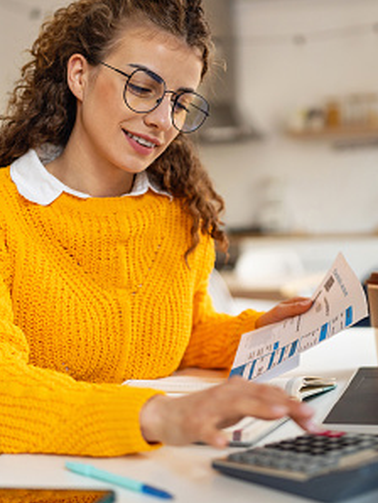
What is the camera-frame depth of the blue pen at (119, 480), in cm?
70.4
